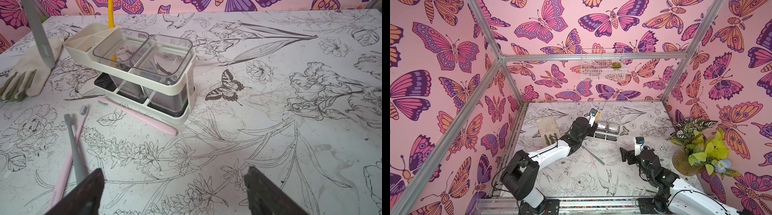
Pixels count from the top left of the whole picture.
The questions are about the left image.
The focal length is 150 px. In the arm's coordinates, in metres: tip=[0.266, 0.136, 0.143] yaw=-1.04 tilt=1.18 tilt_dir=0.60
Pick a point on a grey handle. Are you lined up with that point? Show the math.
Grey handle: at (36, 29)
Where the gripper would land, going straight down: (191, 204)
Offset right in the image ≈ -0.162 m
Offset up in the image ≈ 0.143 m
Image right, in the arm's axes = (cos(yaw), sin(yaw)) = (cos(-1.04), sin(-1.04)) = (0.506, -0.862)
Image up, in the arm's axes = (-sin(yaw), cos(yaw)) = (0.862, 0.506)
Move = offset right × image right + offset up × image up = -0.162 × (0.506, -0.862) + 0.143 × (0.862, 0.506) = (0.041, 0.212) m
Target = tip + move = (0.266, 0.136) + (0.041, 0.212) = (0.307, 0.348) m
Distance to move = √(0.041² + 0.212²) = 0.216 m
Lined up (within 0.02 m)? 0.216 ≥ 0.02, so no
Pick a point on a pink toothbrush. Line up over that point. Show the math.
Pink toothbrush: at (138, 115)
Where the gripper would land, going straight down: (191, 204)
Offset right in the image ≈ -0.090 m
Offset up in the image ≈ 0.126 m
Image right, in the arm's axes = (cos(yaw), sin(yaw)) = (cos(-1.04), sin(-1.04)) = (0.506, -0.862)
Image up, in the arm's axes = (-sin(yaw), cos(yaw)) = (0.862, 0.506)
Move = offset right × image right + offset up × image up = -0.090 × (0.506, -0.862) + 0.126 × (0.862, 0.506) = (0.063, 0.141) m
Target = tip + move = (0.266, 0.136) + (0.063, 0.141) = (0.329, 0.277) m
Distance to move = √(0.063² + 0.141²) = 0.154 m
Lined up before the move (within 0.02 m)? 0.154 ≥ 0.02, so no
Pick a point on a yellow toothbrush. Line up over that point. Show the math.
Yellow toothbrush: at (111, 2)
Where the gripper would land, going straight down: (191, 204)
Offset right in the image ≈ -0.105 m
Offset up in the image ≈ 0.240 m
Image right, in the arm's axes = (cos(yaw), sin(yaw)) = (cos(-1.04), sin(-1.04)) = (0.506, -0.862)
Image up, in the arm's axes = (-sin(yaw), cos(yaw)) = (0.862, 0.506)
Move = offset right × image right + offset up × image up = -0.105 × (0.506, -0.862) + 0.240 × (0.862, 0.506) = (0.154, 0.212) m
Target = tip + move = (0.266, 0.136) + (0.154, 0.212) = (0.420, 0.348) m
Distance to move = √(0.154² + 0.212²) = 0.262 m
Lined up before the move (within 0.02 m)? 0.262 ≥ 0.02, so no
